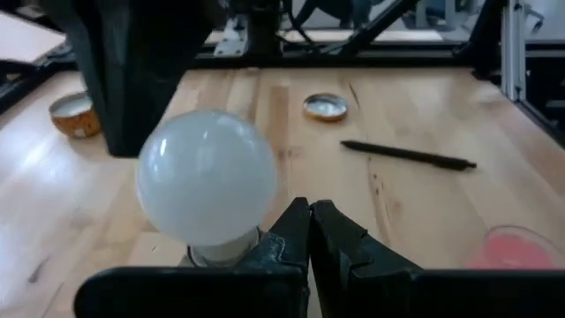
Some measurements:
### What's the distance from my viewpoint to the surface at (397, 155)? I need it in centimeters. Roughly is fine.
32

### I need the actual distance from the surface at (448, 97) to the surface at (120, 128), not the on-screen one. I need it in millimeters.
432

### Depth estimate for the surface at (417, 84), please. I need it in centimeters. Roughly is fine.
44

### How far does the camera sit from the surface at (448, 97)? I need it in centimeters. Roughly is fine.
41

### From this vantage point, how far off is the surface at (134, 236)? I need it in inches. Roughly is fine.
10

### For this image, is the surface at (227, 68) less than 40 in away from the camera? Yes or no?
Yes.

